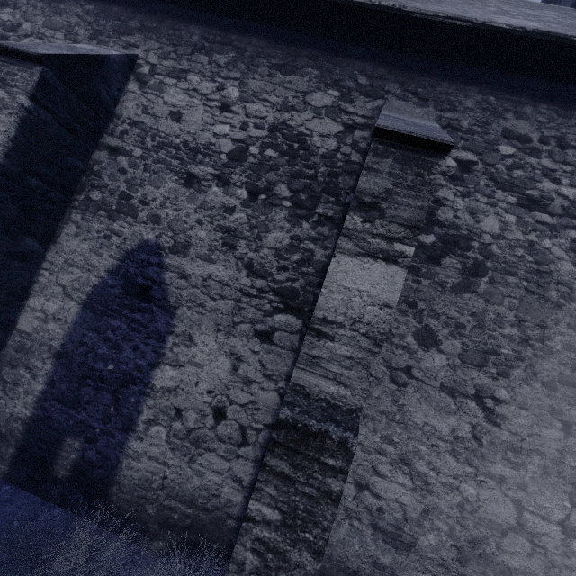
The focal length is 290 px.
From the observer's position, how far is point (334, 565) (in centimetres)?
307

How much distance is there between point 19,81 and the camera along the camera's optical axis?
10.4 ft

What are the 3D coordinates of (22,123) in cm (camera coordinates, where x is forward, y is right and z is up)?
(318, -292, 181)

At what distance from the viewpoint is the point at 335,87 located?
12.8 feet

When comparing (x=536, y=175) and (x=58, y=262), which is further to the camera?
(x=58, y=262)

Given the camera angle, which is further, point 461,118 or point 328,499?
point 461,118

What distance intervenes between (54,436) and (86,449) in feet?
1.52

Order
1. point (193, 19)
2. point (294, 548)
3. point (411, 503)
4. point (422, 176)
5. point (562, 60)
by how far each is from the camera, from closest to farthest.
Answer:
1. point (294, 548)
2. point (422, 176)
3. point (411, 503)
4. point (562, 60)
5. point (193, 19)

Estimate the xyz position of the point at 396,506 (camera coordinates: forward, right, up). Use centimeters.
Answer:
(310, 117, -235)

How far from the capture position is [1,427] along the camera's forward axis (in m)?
3.61

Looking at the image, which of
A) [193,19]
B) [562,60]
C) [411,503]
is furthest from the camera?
[193,19]

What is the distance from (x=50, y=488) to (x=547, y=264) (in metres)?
6.42

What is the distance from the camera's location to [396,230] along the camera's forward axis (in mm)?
2439

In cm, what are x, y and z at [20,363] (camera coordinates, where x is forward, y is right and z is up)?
(371, -345, -97)

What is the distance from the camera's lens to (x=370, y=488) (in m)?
3.15

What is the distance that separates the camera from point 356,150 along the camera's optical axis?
12.2ft

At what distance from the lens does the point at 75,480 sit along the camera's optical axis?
3.43 m

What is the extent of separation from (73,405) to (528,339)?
17.8ft

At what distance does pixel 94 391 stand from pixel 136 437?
78cm

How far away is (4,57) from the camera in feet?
10.6

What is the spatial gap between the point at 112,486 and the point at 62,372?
1.52 metres

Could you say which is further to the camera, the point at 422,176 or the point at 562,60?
the point at 562,60

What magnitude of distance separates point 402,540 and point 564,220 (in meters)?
4.04
